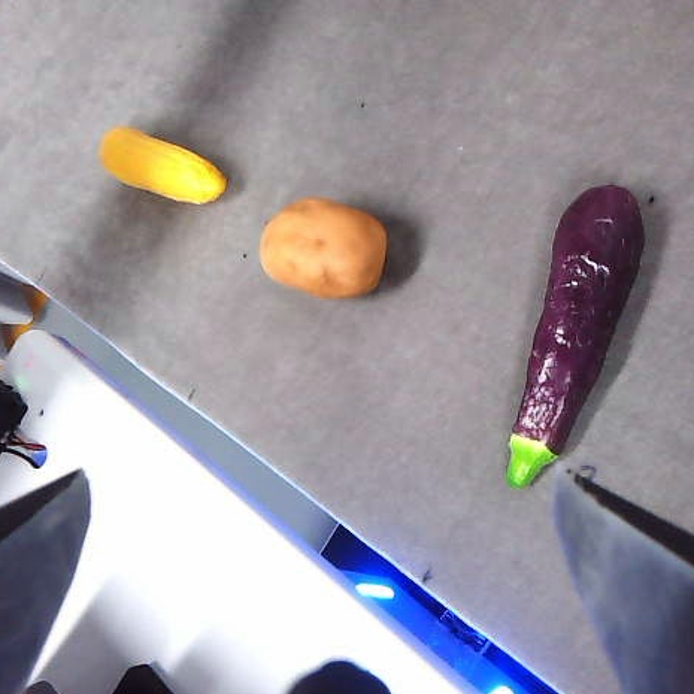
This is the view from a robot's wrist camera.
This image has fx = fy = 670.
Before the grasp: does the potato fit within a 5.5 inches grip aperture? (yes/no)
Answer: yes
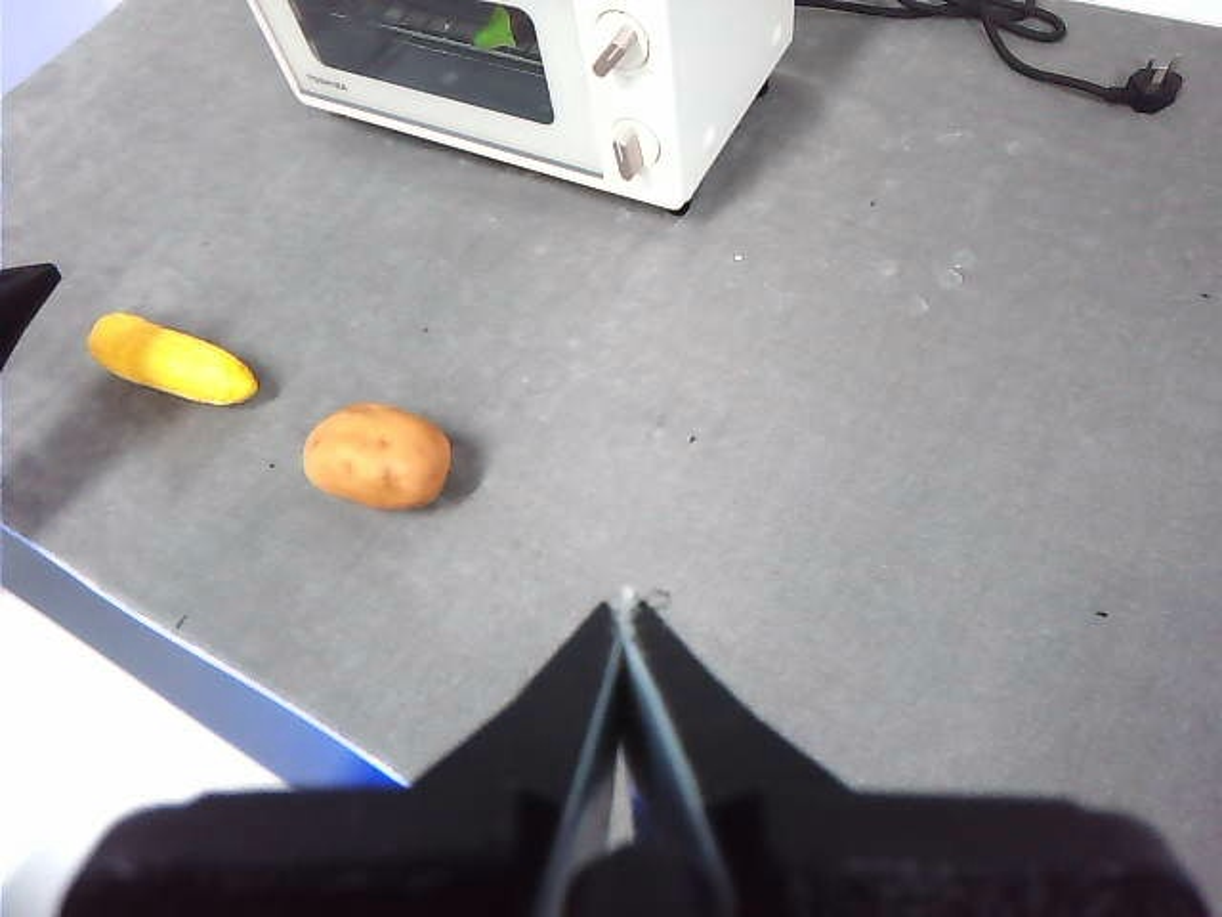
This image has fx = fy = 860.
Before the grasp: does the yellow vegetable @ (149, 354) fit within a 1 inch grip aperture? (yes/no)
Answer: no
